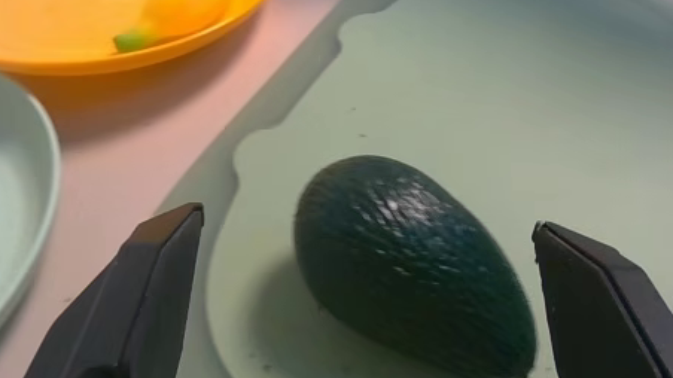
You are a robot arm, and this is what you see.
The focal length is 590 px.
[INFO] the avocado at (398, 261) size along longest axis: 83 millimeters
[INFO] estimated width of the avocado at (398, 261): 48 millimeters
